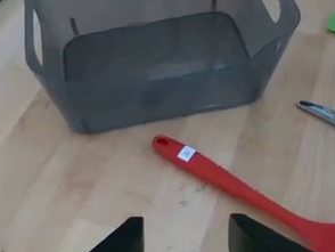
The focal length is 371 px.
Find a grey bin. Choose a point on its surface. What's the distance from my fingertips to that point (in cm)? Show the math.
Where the fingertips would meet: pixel (183, 228), depth ≈ 11.0 cm
Grey bin: pixel (157, 57), depth ≈ 35.2 cm
Ahead = object depth − fingertip depth = 35.2 − 11.0 = 24.2 cm
Right of the fingertips ≈ -0.2 cm
Down from the fingertips ≈ -12.0 cm
Distance = √(ahead² + right² + down²) = √(24.2² + (-0.2)² + (-12.0)²) = 27.0 cm
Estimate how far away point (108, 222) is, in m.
0.277
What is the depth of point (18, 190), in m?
0.296
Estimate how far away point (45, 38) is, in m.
0.315
